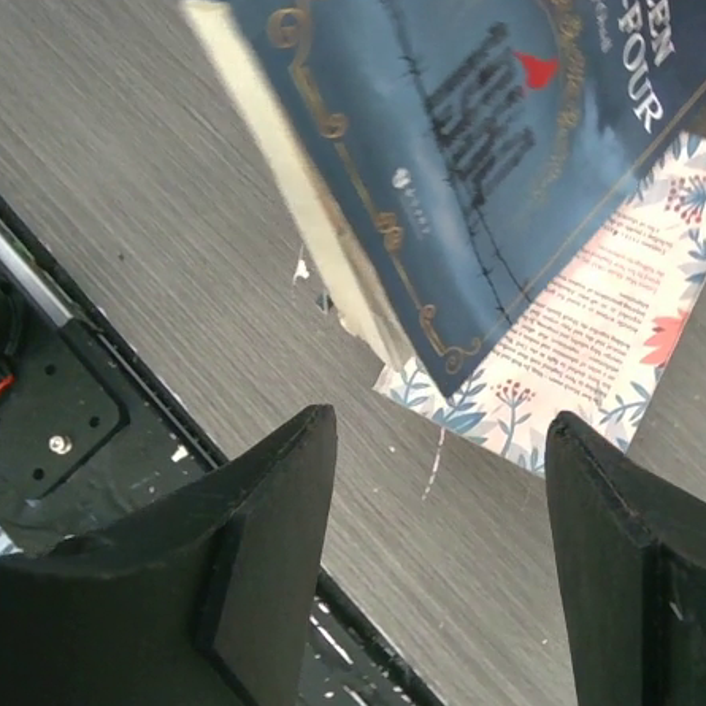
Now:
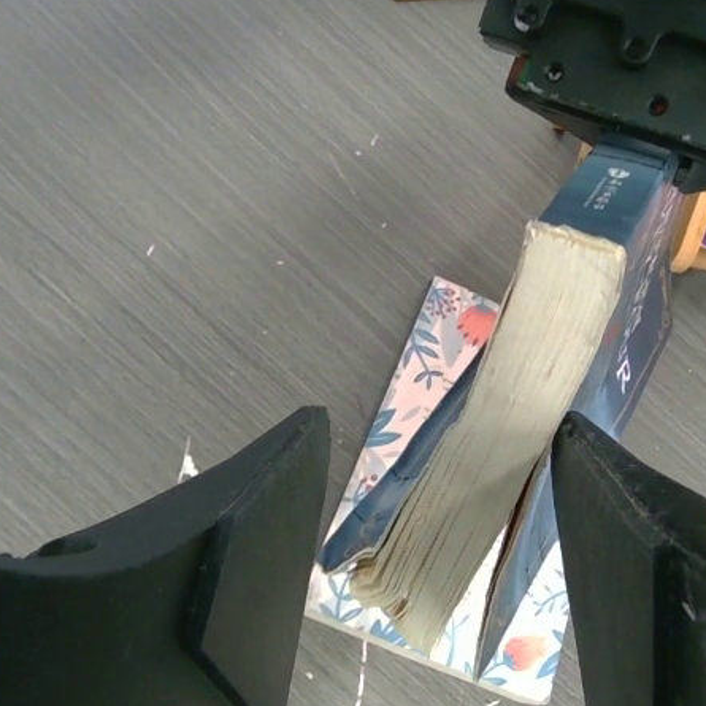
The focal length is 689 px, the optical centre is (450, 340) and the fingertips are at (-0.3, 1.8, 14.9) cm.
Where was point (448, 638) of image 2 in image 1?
[505, 432]
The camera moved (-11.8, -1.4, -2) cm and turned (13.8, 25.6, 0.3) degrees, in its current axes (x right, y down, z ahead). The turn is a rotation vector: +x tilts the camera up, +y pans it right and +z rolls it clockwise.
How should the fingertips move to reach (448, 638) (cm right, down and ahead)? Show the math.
Match in image 1: (505, 432)
Lens distortion: small
Corrected for the turn = (505, 432) rotated by (-13.8, -25.6, -0.3) degrees = (177, 627)
Disparity in x = 177 - 448 = -271 px
Pixels from centre = 177 - 450 = -273 px
Depth = (focal length * move right - pixels from centre * move ahead) / disparity = (689 * (-11.8) - (-273) * (-2)) / (-271) = (-8130.2 - 546) / (-271) = -8676.2 / (-271) = 32.0 cm
Right of the camera = (x - centre x) * depth / focal length = (448 - 450) * 32.0 / 689 = -0.1 cm
Down from the camera = (y - centre y) * depth / focal length = (638 - 340) * 32.0 / 689 = 13.8 cm
From the fingertips = (right, down, depth) - fingertips = (-0.1, 13.8, 32.0) - (-0.3, 1.8, 14.9) = (0.2, 12.0, 17.1) cm
Between the fingers? no
